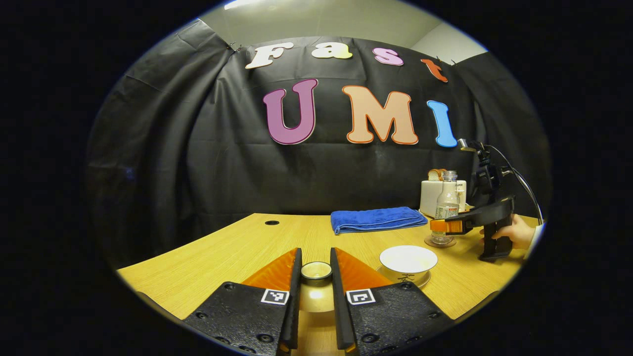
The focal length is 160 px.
<question>Give the depth of point (180,151) relative to the camera. Answer in centimetres. Just the number.</question>
<answer>42.4</answer>
<question>Compute the depth of point (218,94) in camera coordinates. Answer in centimetres. Just the number.</question>
<answer>53.7</answer>
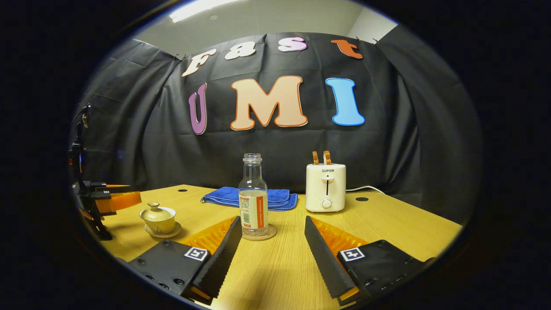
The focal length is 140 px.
<question>Give the depth of point (257,71) relative to the camera. Answer in centimetres. Just the number.</question>
<answer>63.9</answer>
<question>Compute the depth of point (277,198) in camera coordinates. Answer in centimetres. Just the number.</question>
<answer>48.4</answer>
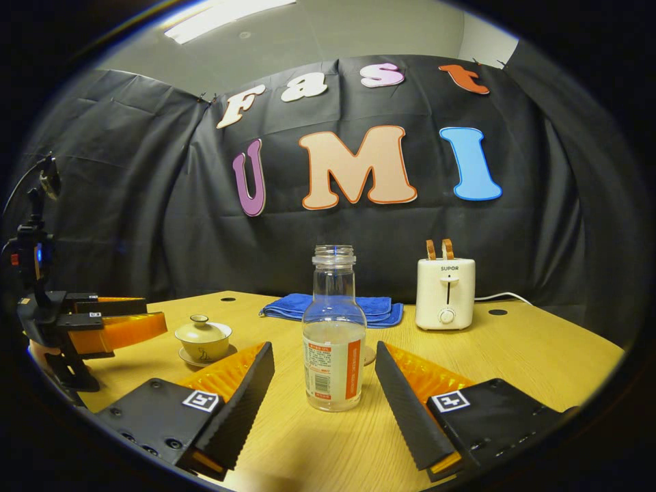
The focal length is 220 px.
<question>Give the depth of point (379,130) relative to the camera. Answer in centimetres. Just the number.</question>
<answer>62.5</answer>
<question>Compute the depth of point (447,277) in camera coordinates. Answer in centimetres. Just the number.</question>
<answer>36.9</answer>
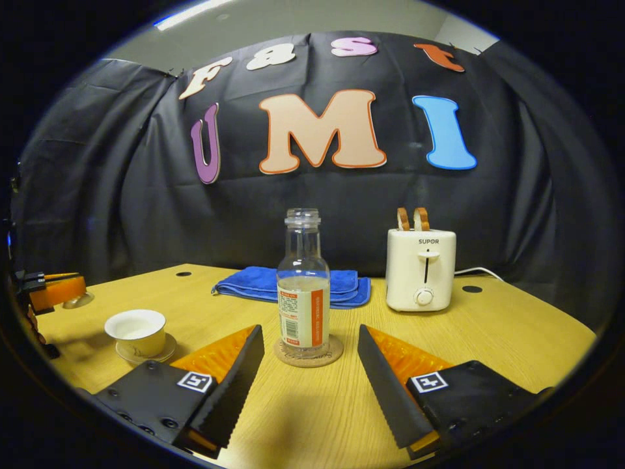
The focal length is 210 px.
<question>Give the depth of point (412,237) relative to the camera. Answer in centimetres. Just the number.</question>
<answer>31.5</answer>
<question>Compute the depth of point (431,177) in camera coordinates. Answer in centimetres. Just the number.</question>
<answer>47.9</answer>
